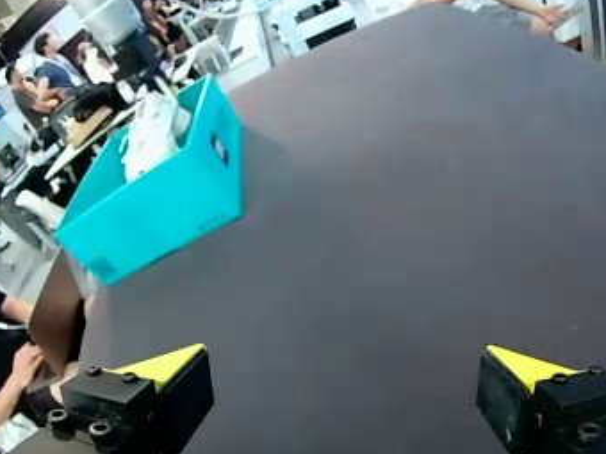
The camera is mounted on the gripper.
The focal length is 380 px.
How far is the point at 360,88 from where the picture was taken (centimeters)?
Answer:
69.9 centimeters.
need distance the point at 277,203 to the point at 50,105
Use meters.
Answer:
3.630 meters.
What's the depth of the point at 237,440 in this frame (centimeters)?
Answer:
31.6 centimeters.
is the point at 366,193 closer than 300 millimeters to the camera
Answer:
No.
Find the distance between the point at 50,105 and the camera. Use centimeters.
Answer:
296.4 centimeters.
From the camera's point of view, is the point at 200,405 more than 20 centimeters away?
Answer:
No.
